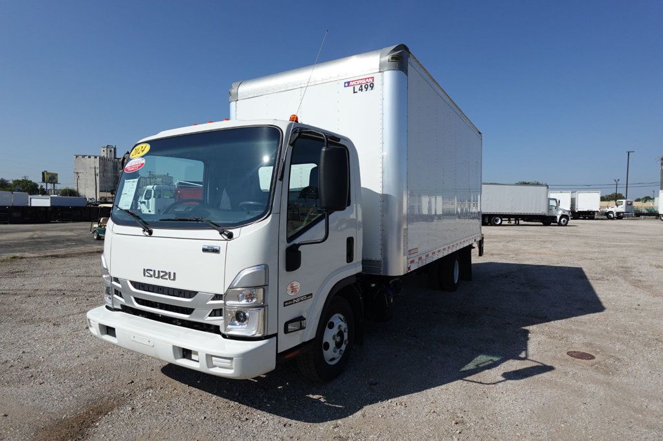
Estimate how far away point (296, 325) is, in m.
2.544
